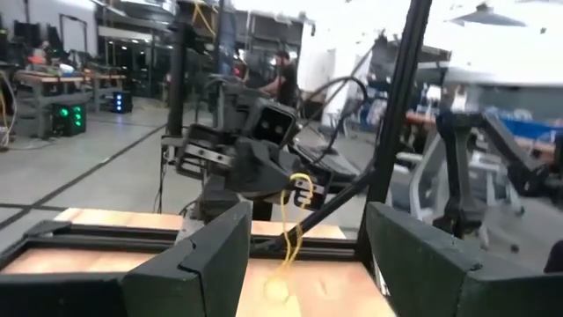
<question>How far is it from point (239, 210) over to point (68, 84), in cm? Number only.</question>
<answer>564.3</answer>
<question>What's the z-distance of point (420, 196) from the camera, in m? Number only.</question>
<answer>1.860</answer>
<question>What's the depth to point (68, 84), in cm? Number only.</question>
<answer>444.3</answer>
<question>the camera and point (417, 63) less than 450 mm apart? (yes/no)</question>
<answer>no</answer>
